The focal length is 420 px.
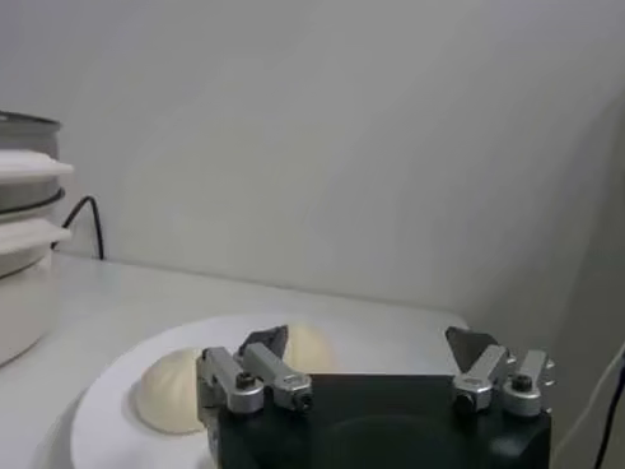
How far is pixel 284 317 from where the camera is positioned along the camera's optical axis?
56.1 centimetres

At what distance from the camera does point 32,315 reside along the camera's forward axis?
41.8 cm

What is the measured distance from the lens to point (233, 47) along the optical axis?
595 mm

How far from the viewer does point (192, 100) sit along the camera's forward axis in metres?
0.620

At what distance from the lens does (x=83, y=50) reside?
629 mm

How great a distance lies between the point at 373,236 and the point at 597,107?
0.353 m

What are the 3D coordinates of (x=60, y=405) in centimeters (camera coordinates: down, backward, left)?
(14.4, -37.0, 21.0)

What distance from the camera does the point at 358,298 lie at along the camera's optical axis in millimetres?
666

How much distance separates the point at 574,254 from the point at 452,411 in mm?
559

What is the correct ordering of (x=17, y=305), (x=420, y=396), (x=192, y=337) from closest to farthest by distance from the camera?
(x=420, y=396), (x=17, y=305), (x=192, y=337)

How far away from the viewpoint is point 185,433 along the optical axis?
33.5cm

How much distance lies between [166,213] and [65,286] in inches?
6.51

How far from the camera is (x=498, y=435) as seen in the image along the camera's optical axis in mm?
129

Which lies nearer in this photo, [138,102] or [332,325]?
[332,325]

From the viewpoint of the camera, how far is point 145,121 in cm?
63.9

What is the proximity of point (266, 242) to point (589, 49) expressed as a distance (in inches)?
20.44

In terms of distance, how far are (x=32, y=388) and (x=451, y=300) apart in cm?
52.1

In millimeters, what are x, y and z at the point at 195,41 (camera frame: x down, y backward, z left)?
(-267, -601, 160)

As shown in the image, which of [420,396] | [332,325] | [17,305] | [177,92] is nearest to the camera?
[420,396]

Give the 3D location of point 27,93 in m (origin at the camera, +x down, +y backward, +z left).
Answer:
(-0.206, -0.656, 0.416)

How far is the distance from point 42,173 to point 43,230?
0.055 meters

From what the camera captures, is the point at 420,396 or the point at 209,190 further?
the point at 209,190
